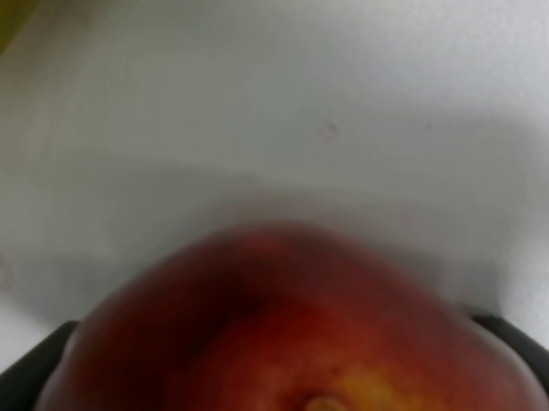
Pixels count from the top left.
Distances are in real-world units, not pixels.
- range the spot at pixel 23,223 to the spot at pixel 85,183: 1.6 cm
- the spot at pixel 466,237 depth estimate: 10.4 cm
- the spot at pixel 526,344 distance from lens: 10.6 cm
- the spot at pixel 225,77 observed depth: 9.8 cm
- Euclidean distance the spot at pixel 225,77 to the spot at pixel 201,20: 1.0 cm
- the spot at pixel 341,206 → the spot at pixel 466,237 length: 2.2 cm
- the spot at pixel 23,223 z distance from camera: 11.4 cm
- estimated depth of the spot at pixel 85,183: 10.9 cm
